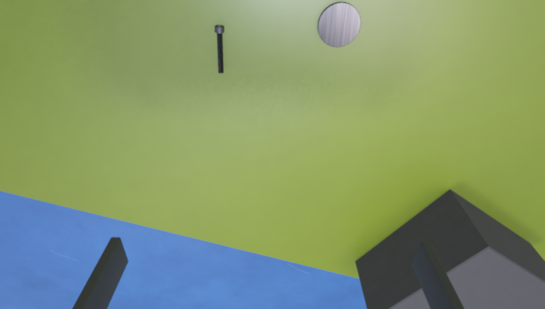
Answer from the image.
The distance between the lens and the coin at pixel (339,24) is 162 mm.
The spot at (327,82) and the box at pixel (465,255) sit about 129 mm from each other.
In this image, the depth of the bolt at pixel (220,47) is roughly 166 mm.
The estimated depth of the spot at (327,82) from the camera is 181 mm.
The box at pixel (465,255) appears at a camera distance of 192 mm.
